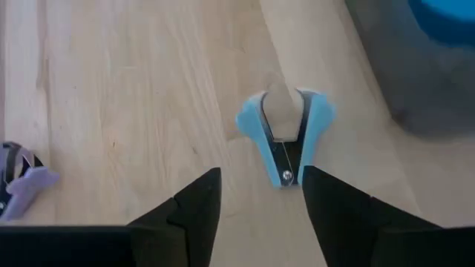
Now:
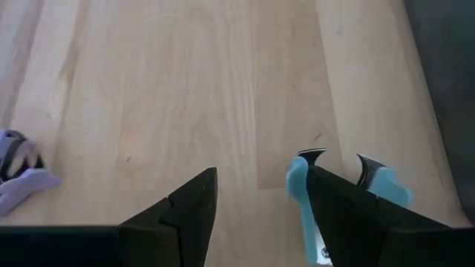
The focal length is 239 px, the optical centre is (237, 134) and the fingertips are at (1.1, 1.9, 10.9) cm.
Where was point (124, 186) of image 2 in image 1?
[115, 168]
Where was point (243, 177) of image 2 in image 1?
[212, 135]
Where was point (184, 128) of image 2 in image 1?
[155, 107]
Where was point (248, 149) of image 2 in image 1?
[212, 110]
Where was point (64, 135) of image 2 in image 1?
[53, 137]
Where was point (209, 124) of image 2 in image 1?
[176, 98]
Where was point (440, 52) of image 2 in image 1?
out of view
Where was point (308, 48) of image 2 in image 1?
[248, 11]
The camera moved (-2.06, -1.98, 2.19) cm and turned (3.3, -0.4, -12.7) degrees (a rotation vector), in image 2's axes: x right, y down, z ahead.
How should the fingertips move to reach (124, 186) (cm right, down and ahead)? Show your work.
In image 1: (115, 168)
Lens distortion: small
Corrected for the turn = (115, 168) rotated by (-3.3, 0.4, 12.7) degrees = (110, 154)
Shift in y = 154 - 186 = -32 px
Pixels from centre = 154 - 134 = 20 px
Depth = (focal length · move down - pixels from centre · move ahead) / shift = (239 · (-1.98) - 20 · 2.19) / (-32) = (-473.22 - 43.8) / (-32) = -517.02 / (-32) = 16.2 cm
Right of the camera ≈ -7.8 cm
Down from the camera ≈ 3.6 cm
From the fingertips = (right, down, depth) - fingertips = (-7.8, 3.6, 16.2) - (1.1, 1.9, 10.9) = (-8.9, 1.7, 5.3) cm
Between the fingers? no
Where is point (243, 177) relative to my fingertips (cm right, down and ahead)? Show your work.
In image 1: (212, 135)
Lens distortion: small
Corrected for the turn = (212, 135) rotated by (-3.3, 0.4, 12.7) degrees = (213, 143)
Shift in y = 143 - 177 = -34 px
Pixels from centre = 143 - 134 = 9 px
Depth = (focal length · move down - pixels from centre · move ahead) / shift = (239 · (-1.98) - 9 · 2.19) / (-34) = (-473.22 - 19.71) / (-34) = -492.93 / (-34) = 14.5 cm
Right of the camera = (x - centre x) · depth / focal length = (243 - 237) · 14.5 / 239 = 0.4 cm
Down from the camera = (y - centre y) · depth / focal length = (177 - 134) · 14.5 / 239 = 2.6 cm
From the fingertips = (right, down, depth) - fingertips = (0.4, 2.6, 14.5) - (1.1, 1.9, 10.9) = (-0.7, 0.7, 3.6) cm
Between the fingers? no
